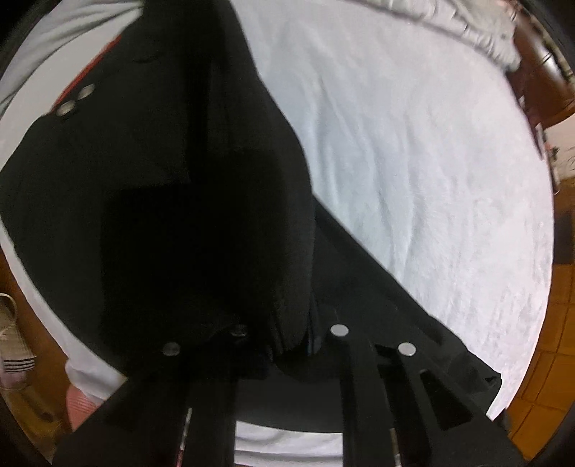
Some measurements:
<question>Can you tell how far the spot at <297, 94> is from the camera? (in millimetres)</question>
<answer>It's 220 mm away.</answer>
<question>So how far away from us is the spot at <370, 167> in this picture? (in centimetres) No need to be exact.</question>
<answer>Approximately 22 cm.</answer>
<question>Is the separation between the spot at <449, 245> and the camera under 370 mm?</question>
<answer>Yes</answer>
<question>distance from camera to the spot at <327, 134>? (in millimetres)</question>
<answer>The camera is 224 mm from the spot at <327, 134>.</answer>
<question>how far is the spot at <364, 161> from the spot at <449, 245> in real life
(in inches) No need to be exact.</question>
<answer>It's about 6 in.</answer>
